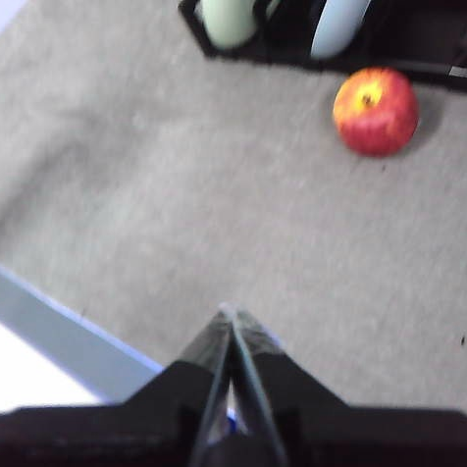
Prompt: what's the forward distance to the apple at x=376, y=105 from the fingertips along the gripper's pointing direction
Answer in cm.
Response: approximately 26.7 cm

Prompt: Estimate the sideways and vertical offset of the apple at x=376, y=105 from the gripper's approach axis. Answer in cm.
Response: right 12.0 cm, then up 3.9 cm

